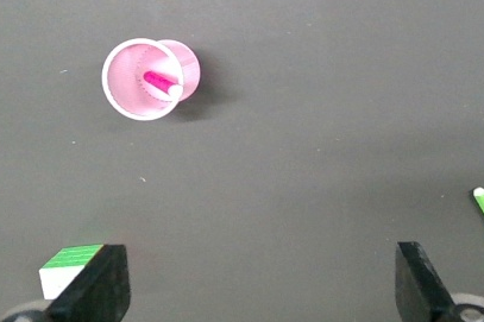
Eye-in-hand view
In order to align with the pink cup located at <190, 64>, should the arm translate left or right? Left
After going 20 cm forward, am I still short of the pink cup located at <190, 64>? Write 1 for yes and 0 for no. 1
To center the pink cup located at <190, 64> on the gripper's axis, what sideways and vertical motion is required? Left: 11.4 cm and up: 6.9 cm
